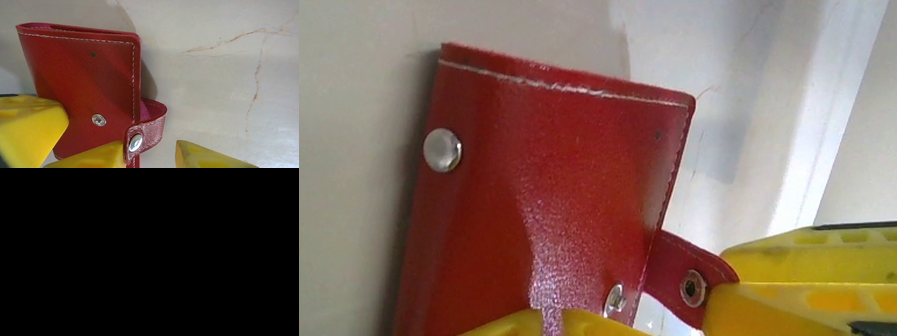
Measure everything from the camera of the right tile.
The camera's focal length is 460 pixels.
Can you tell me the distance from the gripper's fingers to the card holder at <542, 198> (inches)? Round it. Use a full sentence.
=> The straight-line distance between the gripper tips and the card holder at <542, 198> is 1 inch.
